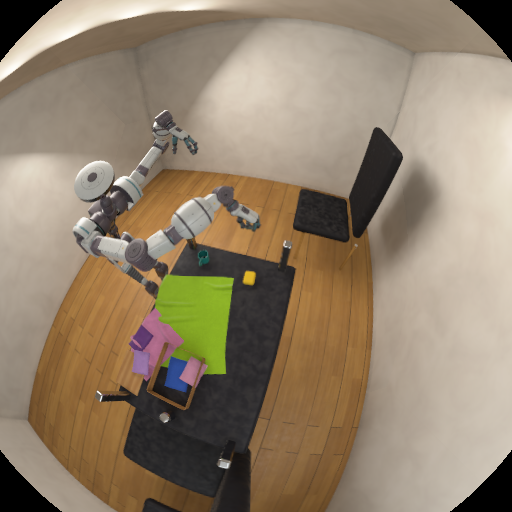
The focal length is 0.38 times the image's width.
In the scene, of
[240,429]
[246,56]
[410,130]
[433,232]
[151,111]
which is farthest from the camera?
[151,111]

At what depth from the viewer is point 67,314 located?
1695mm

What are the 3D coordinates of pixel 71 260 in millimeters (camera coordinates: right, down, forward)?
(-2709, 66, 1925)

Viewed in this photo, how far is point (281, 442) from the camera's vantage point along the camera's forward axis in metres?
1.156

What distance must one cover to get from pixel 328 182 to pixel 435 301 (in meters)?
2.515

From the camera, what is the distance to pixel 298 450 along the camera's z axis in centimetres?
109.4

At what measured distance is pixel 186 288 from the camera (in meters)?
1.171

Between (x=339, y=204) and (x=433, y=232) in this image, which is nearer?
(x=433, y=232)

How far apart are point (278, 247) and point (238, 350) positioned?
159.0 cm

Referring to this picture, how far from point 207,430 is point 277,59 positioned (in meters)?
3.548

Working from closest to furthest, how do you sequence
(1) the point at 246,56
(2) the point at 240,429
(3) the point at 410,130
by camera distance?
(2) the point at 240,429 < (3) the point at 410,130 < (1) the point at 246,56

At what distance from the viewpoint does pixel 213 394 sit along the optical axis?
81.9cm

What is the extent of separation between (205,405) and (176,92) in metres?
3.795

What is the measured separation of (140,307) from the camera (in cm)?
187.9

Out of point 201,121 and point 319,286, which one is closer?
point 319,286

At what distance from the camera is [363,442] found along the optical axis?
37.74 inches

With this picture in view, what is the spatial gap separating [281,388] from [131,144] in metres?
4.067

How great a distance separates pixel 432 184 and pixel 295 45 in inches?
87.95

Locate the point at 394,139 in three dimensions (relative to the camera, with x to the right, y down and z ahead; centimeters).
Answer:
(187.4, -157.7, 180.8)

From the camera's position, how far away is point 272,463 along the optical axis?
40.10 inches

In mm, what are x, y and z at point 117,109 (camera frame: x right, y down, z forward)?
(-2158, -2283, 1839)

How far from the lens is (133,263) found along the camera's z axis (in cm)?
65.9

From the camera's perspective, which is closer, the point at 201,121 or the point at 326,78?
the point at 326,78
